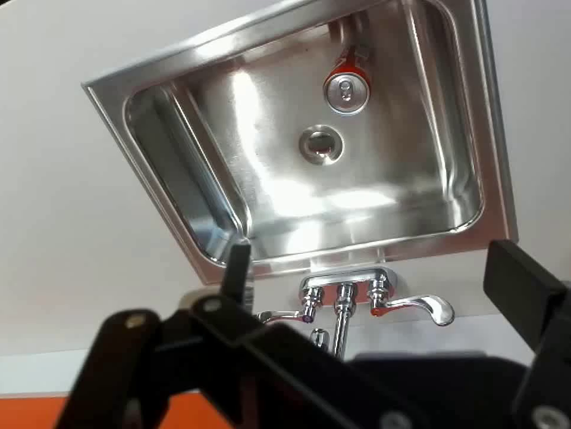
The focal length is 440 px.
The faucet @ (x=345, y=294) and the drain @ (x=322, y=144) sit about 22.5 centimetres from each other.
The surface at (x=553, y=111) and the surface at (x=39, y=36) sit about 60.6 centimetres from each other.
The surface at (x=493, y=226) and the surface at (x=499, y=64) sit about 20.3 centimetres from each other.
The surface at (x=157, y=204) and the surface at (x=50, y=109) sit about 19.2 centimetres from each other.
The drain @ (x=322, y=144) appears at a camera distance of 65.1 centimetres.
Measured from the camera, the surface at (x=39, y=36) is 54.7 centimetres away.
